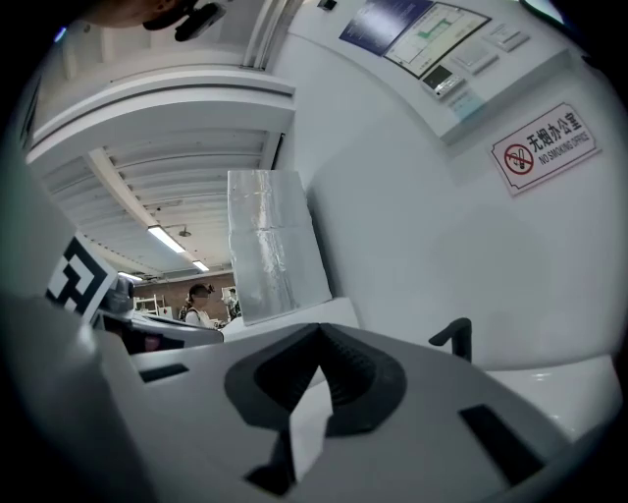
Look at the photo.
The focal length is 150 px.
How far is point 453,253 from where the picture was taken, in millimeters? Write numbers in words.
Two hundred seventy-three millimetres
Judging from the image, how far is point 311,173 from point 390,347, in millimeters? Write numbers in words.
Eight hundred eighty-five millimetres
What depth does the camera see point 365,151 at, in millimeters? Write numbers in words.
Four hundred fifty-four millimetres
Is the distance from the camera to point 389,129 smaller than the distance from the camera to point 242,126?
Yes
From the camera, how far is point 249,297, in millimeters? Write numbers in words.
Four hundred seventy-seven millimetres
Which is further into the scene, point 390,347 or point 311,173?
Point 311,173
